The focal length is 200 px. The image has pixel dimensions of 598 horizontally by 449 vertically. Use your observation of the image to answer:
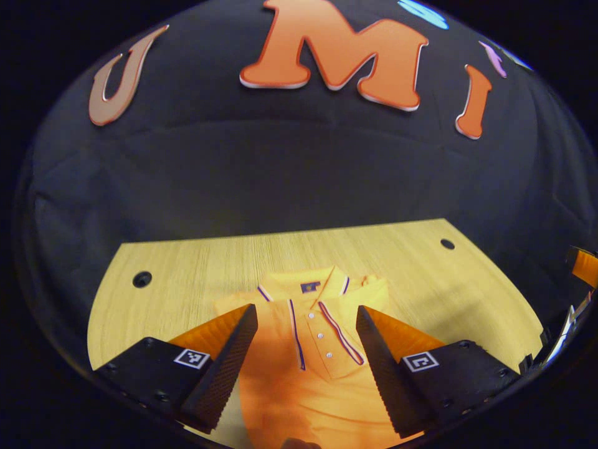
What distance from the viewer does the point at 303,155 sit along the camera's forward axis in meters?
0.370

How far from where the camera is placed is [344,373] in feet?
0.676

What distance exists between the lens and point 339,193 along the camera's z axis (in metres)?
0.447

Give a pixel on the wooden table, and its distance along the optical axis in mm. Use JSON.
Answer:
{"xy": [190, 269], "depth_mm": 383}

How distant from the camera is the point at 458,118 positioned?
0.330 m

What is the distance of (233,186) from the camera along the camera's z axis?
0.385m

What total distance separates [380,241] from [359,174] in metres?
0.205

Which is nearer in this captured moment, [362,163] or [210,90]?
[210,90]

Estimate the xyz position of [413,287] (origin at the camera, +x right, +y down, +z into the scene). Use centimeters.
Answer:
(24.5, 15.5, 35.9)

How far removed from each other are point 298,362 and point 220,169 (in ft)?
1.314

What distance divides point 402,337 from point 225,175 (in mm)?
392

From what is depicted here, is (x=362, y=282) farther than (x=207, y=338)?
Yes

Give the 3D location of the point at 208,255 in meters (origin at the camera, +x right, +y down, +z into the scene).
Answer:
(-0.211, 0.080, 0.423)

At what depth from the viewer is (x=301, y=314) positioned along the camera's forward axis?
308 millimetres

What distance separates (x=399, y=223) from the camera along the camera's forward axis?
0.565 meters

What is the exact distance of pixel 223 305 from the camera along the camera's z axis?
316 mm

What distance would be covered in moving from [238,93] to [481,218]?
1128 millimetres

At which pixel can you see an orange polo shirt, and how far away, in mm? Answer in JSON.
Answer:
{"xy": [309, 362], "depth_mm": 227}

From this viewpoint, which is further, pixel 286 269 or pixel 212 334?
pixel 286 269
